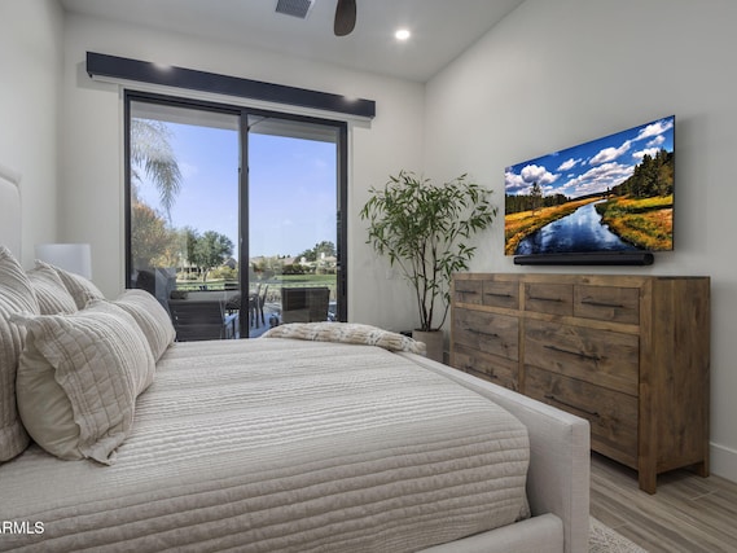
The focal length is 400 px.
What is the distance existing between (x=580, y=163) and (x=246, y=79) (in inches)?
111

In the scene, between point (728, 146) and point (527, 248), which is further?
point (527, 248)

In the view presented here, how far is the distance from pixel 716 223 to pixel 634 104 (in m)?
0.82

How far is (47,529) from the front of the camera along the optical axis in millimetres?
682

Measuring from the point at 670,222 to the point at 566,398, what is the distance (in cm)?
103

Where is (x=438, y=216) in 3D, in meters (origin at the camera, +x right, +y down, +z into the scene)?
(0.64, -0.55, 3.74)

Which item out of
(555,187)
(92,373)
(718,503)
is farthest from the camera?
(555,187)

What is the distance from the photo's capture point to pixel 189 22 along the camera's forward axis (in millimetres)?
3225

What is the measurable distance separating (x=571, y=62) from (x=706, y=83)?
0.91 meters

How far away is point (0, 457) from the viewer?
80cm

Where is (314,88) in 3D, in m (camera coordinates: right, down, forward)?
(-0.52, -1.79, 3.85)

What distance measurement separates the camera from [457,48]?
12.1 feet

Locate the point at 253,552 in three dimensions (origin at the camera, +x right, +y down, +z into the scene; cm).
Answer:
(-23, 54, 79)

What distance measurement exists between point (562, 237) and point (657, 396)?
115cm

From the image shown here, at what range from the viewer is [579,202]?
251 cm

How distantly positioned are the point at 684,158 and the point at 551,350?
1.18 m

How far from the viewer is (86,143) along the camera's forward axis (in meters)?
3.17

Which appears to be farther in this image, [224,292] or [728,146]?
[224,292]

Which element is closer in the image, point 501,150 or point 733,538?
point 733,538

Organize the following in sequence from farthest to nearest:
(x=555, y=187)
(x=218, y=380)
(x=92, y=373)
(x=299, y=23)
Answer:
1. (x=299, y=23)
2. (x=555, y=187)
3. (x=218, y=380)
4. (x=92, y=373)

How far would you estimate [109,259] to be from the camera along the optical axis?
3.25 metres

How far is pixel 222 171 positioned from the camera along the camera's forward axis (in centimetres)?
369

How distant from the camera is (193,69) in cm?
343
